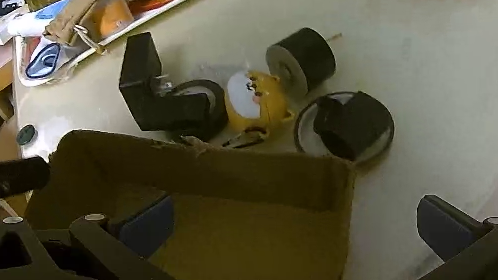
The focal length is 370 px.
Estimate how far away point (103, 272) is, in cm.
6.6
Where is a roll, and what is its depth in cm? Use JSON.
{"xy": [303, 59], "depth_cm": 32.9}
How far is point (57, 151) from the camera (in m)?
0.254
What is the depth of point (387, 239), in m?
0.268
